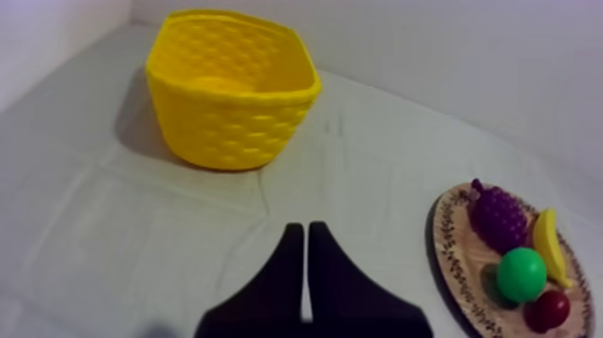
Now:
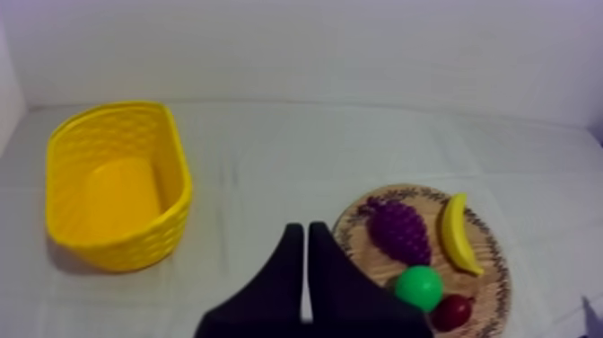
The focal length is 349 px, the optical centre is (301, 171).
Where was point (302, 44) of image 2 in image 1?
[423, 40]
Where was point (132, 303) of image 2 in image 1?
[196, 200]
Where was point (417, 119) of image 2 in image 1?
[509, 148]
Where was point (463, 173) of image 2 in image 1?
[550, 201]
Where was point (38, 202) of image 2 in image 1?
[119, 89]
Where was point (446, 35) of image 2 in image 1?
[548, 70]
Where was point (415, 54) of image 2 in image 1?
[519, 81]
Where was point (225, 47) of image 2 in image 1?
[352, 20]
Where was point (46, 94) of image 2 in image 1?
[156, 16]
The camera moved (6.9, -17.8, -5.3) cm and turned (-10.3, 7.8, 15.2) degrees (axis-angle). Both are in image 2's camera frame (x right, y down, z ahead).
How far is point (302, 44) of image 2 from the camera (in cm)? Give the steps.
In image 1: (423, 40)
Lens distortion: too large to triangulate
Depth by eye ≈ 66.5 cm
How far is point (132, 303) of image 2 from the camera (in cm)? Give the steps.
In image 1: (196, 200)
Lens distortion: too large to triangulate
Depth by eye ≈ 41.1 cm
